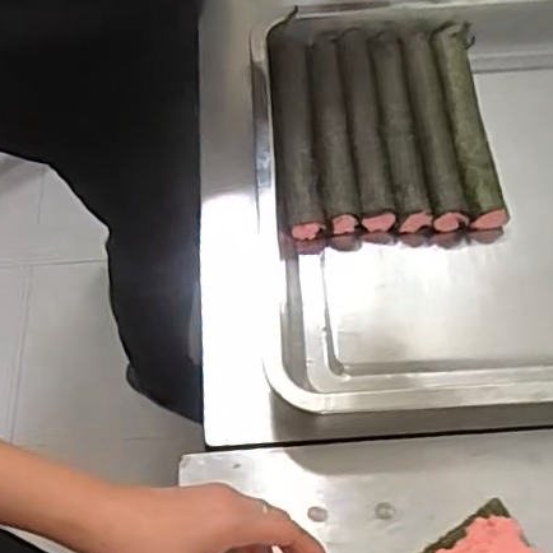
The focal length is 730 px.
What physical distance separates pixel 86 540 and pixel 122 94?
46.3 centimetres

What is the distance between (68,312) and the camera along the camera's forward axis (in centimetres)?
153.4

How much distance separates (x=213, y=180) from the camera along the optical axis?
63.0 cm

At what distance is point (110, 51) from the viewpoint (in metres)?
0.670

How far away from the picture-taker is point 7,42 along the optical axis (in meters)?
0.659

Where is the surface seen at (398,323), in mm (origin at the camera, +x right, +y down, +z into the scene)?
(109, 42, 658)

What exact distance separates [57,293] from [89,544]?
1215 millimetres

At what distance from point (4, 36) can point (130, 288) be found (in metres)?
0.455

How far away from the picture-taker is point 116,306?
3.554ft

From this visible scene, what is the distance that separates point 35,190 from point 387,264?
1.095m

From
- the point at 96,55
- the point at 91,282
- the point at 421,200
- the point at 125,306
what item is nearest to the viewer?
the point at 421,200

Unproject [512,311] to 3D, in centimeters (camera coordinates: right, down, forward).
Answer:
(20.3, 3.0, 63.5)

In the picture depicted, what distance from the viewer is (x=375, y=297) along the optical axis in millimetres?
653

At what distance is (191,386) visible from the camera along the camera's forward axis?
49.17 inches

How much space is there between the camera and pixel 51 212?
1529 millimetres

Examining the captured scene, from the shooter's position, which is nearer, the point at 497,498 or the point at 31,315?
the point at 497,498

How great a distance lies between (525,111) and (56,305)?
113.3 centimetres

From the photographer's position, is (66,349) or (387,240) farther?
(66,349)

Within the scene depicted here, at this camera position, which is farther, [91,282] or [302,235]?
[91,282]

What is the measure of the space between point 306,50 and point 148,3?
147 millimetres

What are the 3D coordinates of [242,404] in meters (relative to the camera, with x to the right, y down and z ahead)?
(-0.034, 0.131, 0.743)

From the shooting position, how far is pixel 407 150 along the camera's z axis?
60.4cm

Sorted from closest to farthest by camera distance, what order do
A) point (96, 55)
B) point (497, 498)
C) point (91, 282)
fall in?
1. point (497, 498)
2. point (96, 55)
3. point (91, 282)
